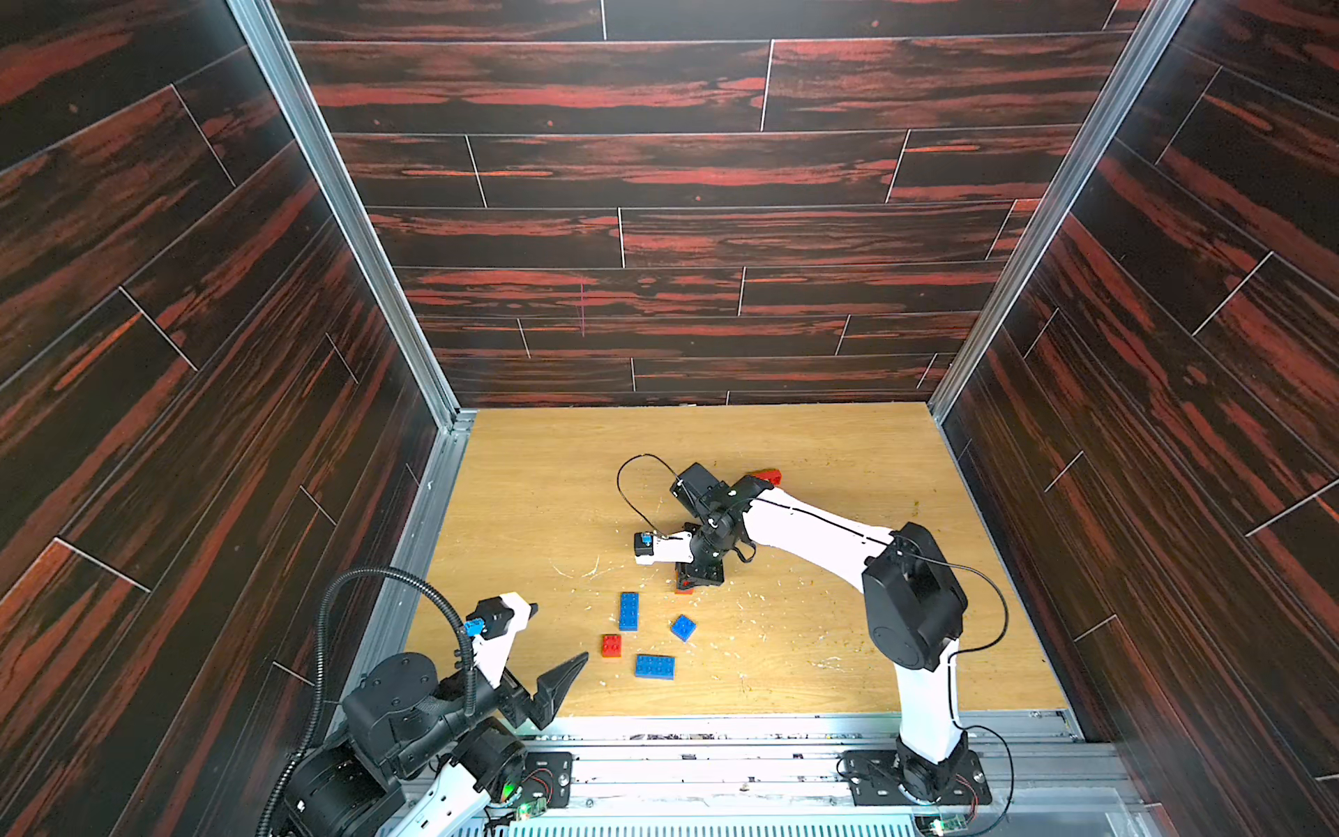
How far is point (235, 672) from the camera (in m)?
0.658
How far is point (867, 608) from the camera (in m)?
0.530
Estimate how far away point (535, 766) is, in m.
0.751
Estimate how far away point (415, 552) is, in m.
1.020
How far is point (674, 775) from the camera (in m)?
0.766
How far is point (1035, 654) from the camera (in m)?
0.875
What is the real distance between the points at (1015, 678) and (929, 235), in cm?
77.4
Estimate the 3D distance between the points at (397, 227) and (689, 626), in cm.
87.2
